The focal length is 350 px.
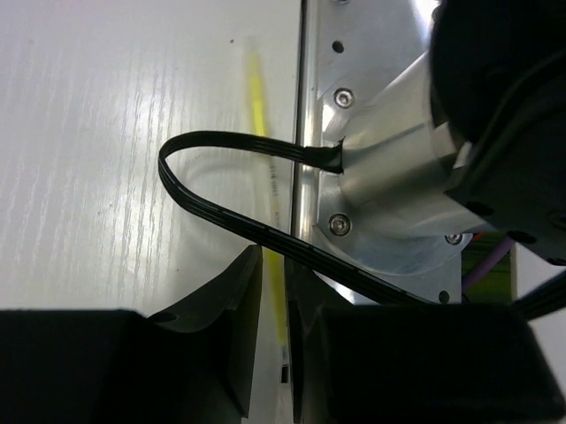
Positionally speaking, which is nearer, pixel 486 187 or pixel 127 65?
pixel 486 187

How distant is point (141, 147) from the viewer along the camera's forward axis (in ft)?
0.50

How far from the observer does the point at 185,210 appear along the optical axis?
15.4cm

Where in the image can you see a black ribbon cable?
[219,210]

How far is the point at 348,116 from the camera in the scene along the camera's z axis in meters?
0.16

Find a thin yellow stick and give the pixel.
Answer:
(262, 132)

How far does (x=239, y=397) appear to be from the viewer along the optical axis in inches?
3.34

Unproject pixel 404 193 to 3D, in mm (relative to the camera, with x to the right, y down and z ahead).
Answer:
(41, -7, 119)

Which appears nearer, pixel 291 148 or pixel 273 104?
pixel 291 148

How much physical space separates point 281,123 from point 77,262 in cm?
10.9

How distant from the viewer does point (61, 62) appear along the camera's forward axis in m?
0.15

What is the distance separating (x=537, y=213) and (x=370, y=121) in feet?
0.23

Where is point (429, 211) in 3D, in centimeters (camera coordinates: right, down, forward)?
(4.8, 0.0, 11.6)

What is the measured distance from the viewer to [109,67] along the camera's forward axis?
15.3 centimetres

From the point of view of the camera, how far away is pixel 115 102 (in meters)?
0.15

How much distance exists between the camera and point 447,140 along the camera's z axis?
0.09 metres

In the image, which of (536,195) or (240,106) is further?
(240,106)

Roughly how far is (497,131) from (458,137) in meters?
0.02

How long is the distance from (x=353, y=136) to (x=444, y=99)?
0.241 feet
